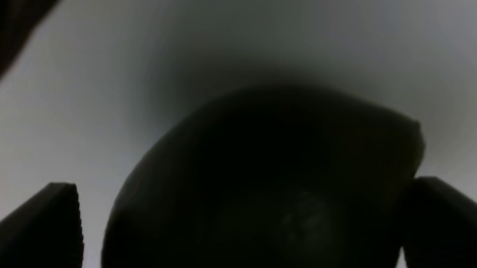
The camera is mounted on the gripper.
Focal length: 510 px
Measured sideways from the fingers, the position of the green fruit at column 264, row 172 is 0.4 cm to the right.
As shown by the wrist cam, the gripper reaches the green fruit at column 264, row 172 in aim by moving up.
